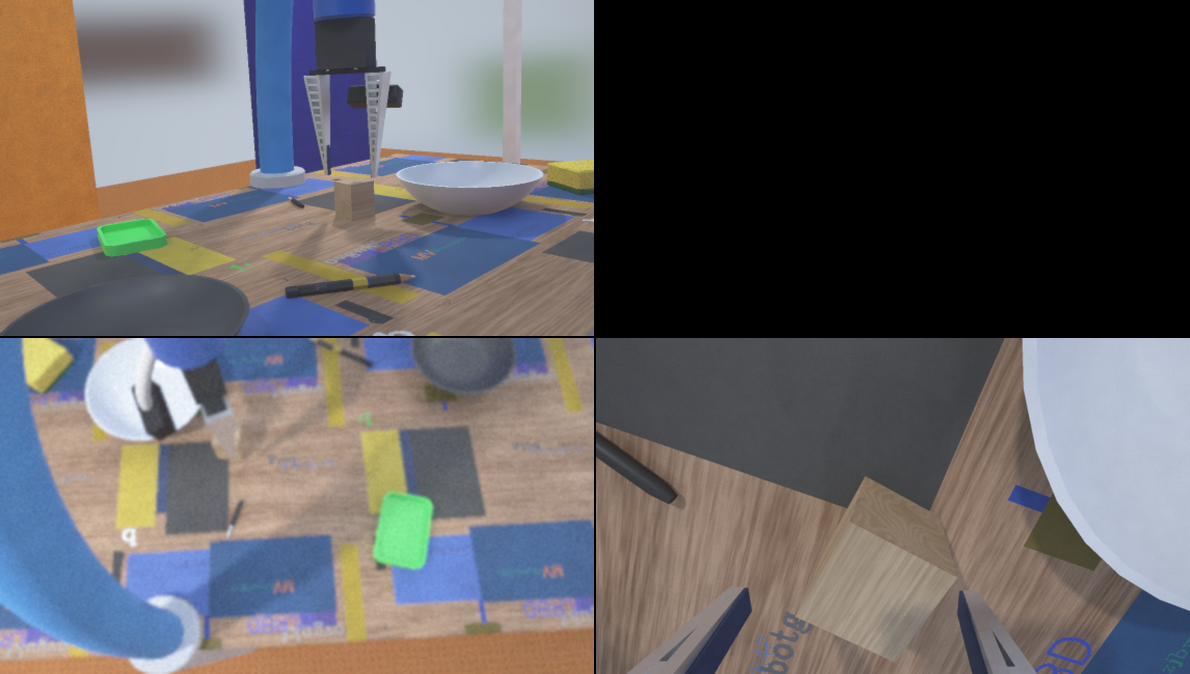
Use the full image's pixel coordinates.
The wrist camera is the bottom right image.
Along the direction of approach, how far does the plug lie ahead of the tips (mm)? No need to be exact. 43
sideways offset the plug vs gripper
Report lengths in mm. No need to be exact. left by 82
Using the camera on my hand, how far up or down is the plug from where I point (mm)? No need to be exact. up by 23
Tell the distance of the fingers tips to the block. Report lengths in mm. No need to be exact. 10
